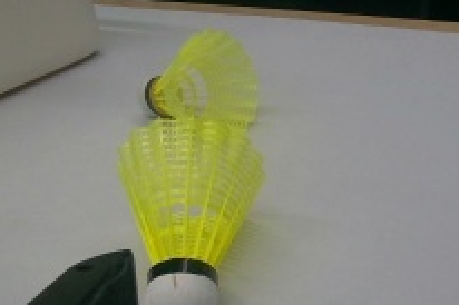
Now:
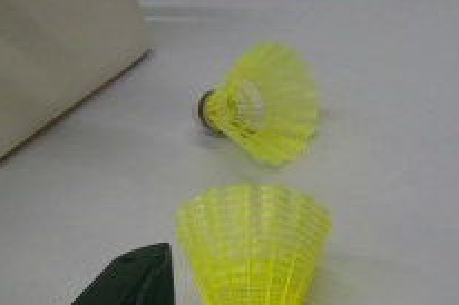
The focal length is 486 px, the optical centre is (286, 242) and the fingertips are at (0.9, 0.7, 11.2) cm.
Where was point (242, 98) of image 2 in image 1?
[188, 86]
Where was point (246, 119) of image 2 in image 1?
[190, 106]
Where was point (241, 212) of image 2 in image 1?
[184, 141]
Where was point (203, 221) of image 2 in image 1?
[147, 149]
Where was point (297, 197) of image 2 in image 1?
[237, 136]
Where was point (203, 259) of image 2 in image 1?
[144, 183]
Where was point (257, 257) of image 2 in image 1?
[195, 182]
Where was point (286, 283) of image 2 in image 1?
[221, 210]
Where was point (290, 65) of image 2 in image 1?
[236, 57]
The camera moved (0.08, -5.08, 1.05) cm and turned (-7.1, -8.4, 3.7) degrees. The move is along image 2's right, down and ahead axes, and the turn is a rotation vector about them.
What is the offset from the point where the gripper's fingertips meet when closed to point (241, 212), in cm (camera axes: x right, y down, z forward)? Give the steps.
Same point in image 1: (184, 141)
Lens distortion: small
Without the rotation = (184, 141) rotated by (7.1, 8.4, -3.7) degrees = (246, 84)
Disparity in y = 84 - 212 = -128 px
Pixels from centre = 84 - 242 = -158 px
Depth = (focal length · move down - pixels from centre · move ahead) / disparity = (486 · (-5.08) - (-158) · 1.05) / (-128) = (-2468.88 - (-165.9)) / (-128) = -2302.98 / (-128) = 18.0 cm
Right of the camera = (x - centre x) · depth / focal length = (241 - 286) · 18.0 / 486 = -1.7 cm
Down from the camera = (y - centre y) · depth / focal length = (212 - 242) · 18.0 / 486 = -1.1 cm
From the fingertips = (right, down, depth) - fingertips = (-1.7, -1.1, 18.0) - (0.9, 0.7, 11.2) = (-2.6, -1.8, 6.8) cm
Would closing now pinch that exact spot? no
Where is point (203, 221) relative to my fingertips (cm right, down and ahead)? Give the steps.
Same point in image 1: (147, 149)
Lens distortion: small
Without the rotation = (147, 149) rotated by (7.1, 8.4, -3.7) degrees = (211, 96)
Disparity in y = 96 - 221 = -125 px
Pixels from centre = 96 - 242 = -146 px
Depth = (focal length · move down - pixels from centre · move ahead) / disparity = (486 · (-5.08) - (-146) · 1.05) / (-125) = (-2468.88 - (-153.3)) / (-125) = -2315.58 / (-125) = 18.5 cm
Right of the camera = (x - centre x) · depth / focal length = (203 - 286) · 18.5 / 486 = -3.2 cm
Down from the camera = (y - centre y) · depth / focal length = (221 - 242) · 18.5 / 486 = -0.8 cm
From the fingertips = (right, down, depth) - fingertips = (-3.2, -0.8, 18.5) - (0.9, 0.7, 11.2) = (-4.1, -1.5, 7.3) cm
Would closing now pinch that exact spot? no
